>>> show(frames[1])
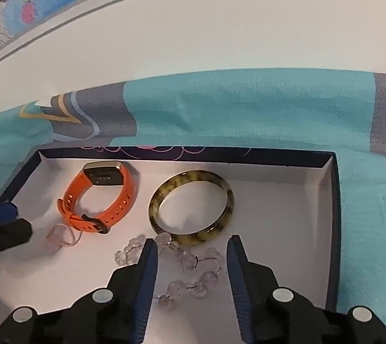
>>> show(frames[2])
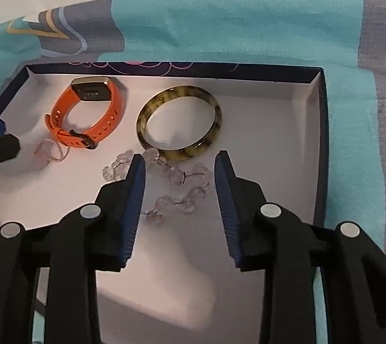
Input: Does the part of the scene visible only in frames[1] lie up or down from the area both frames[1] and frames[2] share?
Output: up
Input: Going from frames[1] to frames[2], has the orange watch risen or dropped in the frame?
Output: risen
